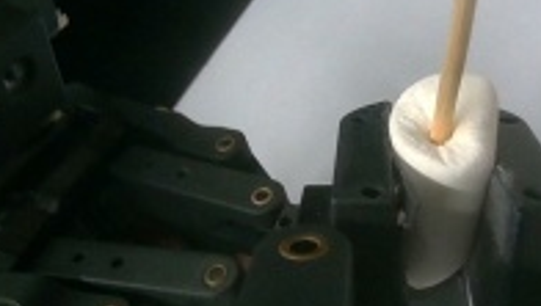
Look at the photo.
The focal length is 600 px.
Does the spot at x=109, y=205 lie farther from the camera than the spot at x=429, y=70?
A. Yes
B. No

B.

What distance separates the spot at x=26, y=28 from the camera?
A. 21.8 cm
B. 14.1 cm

B.

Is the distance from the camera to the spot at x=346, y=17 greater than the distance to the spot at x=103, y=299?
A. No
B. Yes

B.

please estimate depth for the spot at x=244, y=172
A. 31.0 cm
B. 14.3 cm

B.

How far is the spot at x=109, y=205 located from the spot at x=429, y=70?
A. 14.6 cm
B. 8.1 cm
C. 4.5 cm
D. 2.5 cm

A.

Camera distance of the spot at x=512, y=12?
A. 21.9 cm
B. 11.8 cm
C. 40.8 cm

A.

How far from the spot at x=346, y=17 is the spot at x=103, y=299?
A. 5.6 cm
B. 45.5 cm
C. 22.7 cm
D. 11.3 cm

C.

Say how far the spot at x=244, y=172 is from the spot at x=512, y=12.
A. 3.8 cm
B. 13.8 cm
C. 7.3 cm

B.

